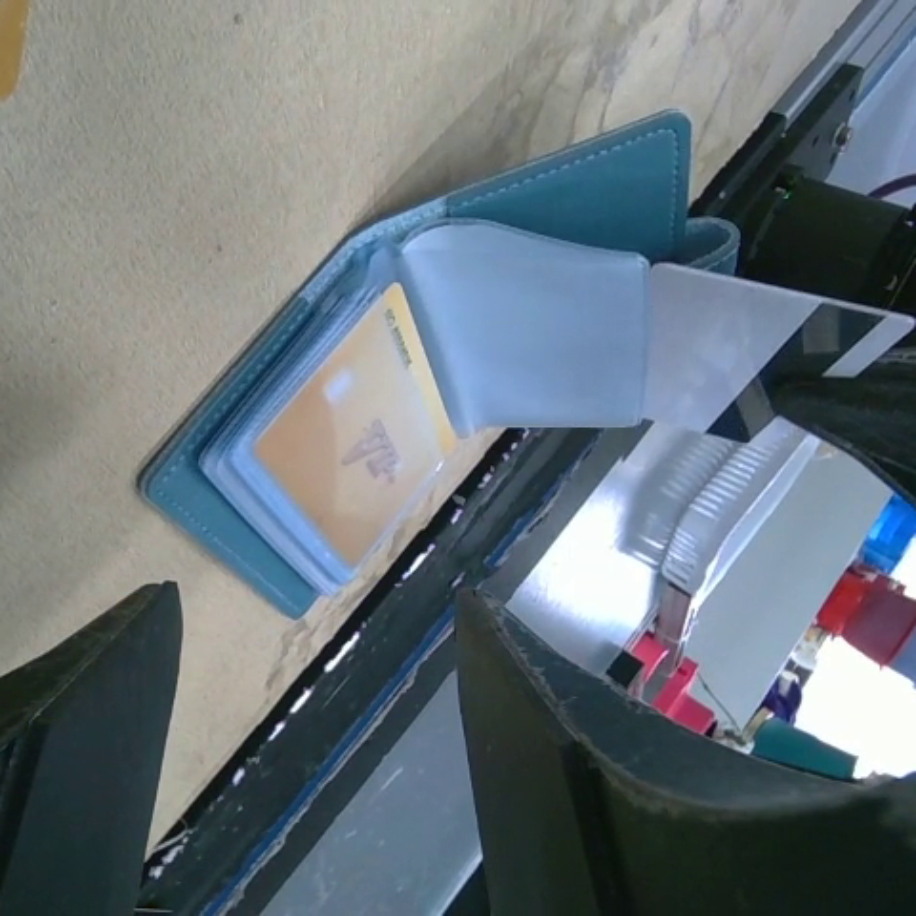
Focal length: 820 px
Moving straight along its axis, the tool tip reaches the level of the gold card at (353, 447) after 7cm.
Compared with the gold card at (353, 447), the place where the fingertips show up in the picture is lower.
